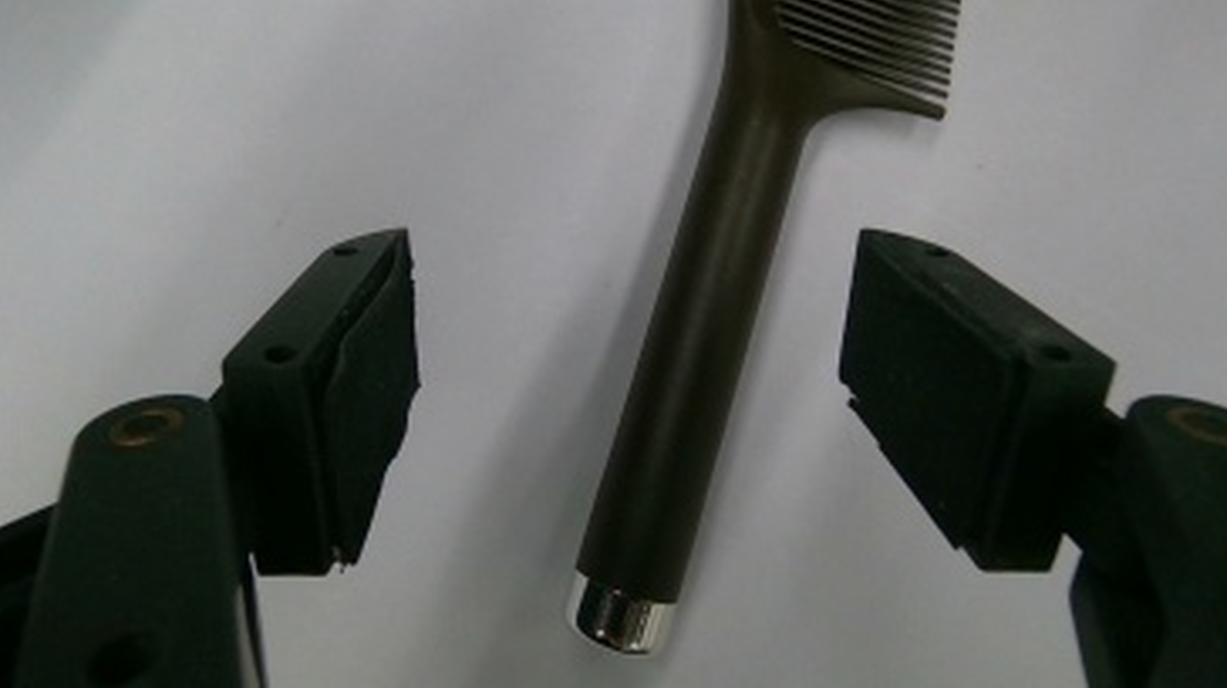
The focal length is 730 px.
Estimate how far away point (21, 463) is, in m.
0.143
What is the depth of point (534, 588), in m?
0.143
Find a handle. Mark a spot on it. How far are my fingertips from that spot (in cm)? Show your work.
Where the fingertips would meet: at (651, 296), depth ≈ 11.2 cm
Handle: at (648, 507), depth ≈ 12.5 cm
Forward = object depth − fingertip depth = 12.5 − 11.2 = 1.3 cm
Right of the fingertips ≈ 0.1 cm
Down from the fingertips ≈ 3.6 cm
Distance = √(forward² + right² + down²) = √(1.3² + 0.1² + 3.6²) = 3.8 cm
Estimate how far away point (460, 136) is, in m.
0.152
